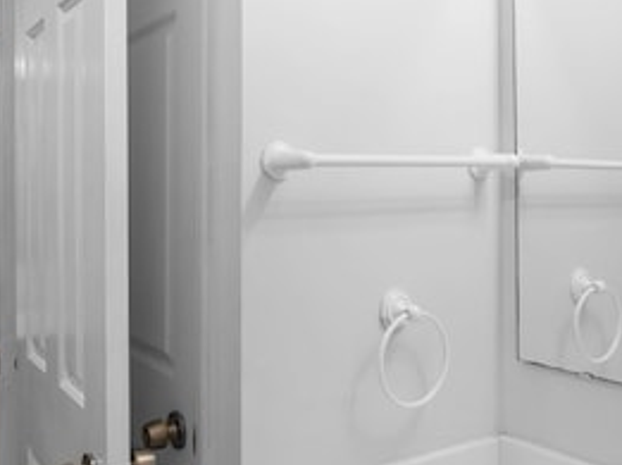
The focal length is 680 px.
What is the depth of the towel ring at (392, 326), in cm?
117.9
